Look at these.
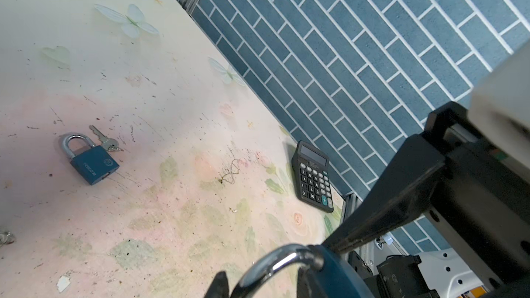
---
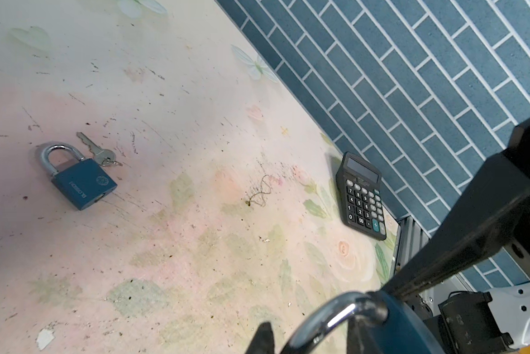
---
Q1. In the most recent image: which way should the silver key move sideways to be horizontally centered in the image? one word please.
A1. Right.

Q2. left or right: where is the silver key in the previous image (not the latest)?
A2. Left.

